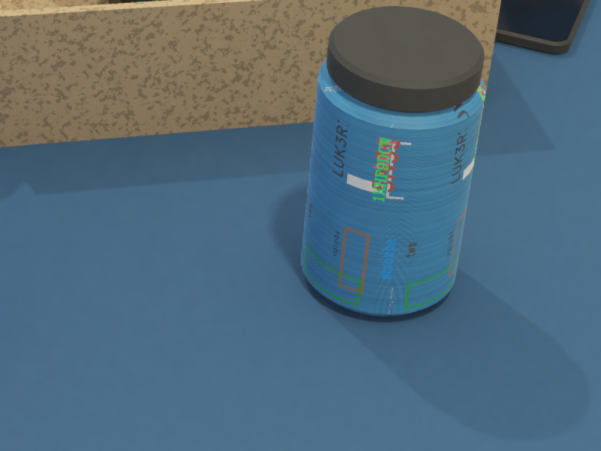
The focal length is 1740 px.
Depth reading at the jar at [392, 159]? I'd say 73.2 cm.
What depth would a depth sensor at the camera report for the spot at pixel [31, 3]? Somewhere near 98.6 cm.
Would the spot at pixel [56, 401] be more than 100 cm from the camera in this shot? No
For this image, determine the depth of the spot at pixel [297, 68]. It's about 89.3 cm away.
